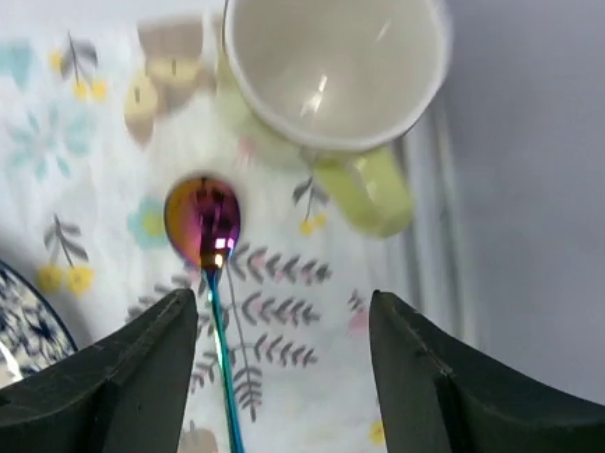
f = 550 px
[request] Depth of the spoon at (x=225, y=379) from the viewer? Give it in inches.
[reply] 11.6
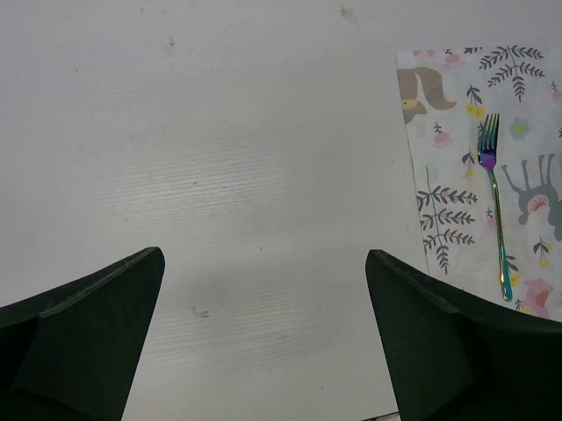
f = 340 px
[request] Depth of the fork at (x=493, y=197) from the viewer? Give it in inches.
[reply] 15.2
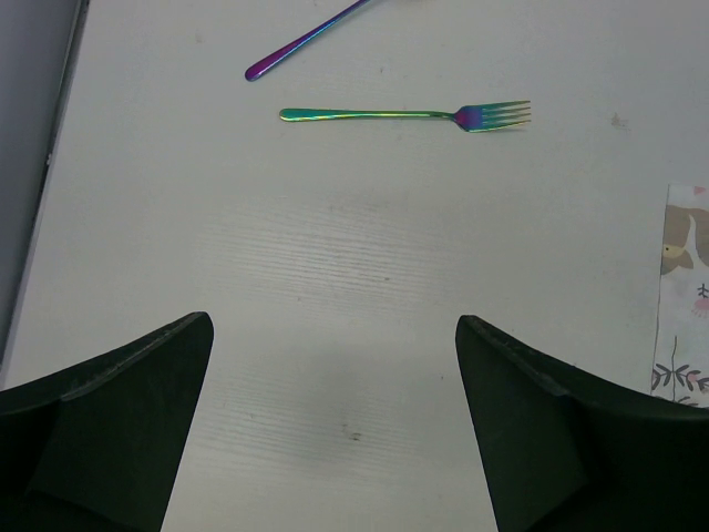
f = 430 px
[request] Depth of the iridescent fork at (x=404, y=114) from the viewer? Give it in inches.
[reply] 14.7
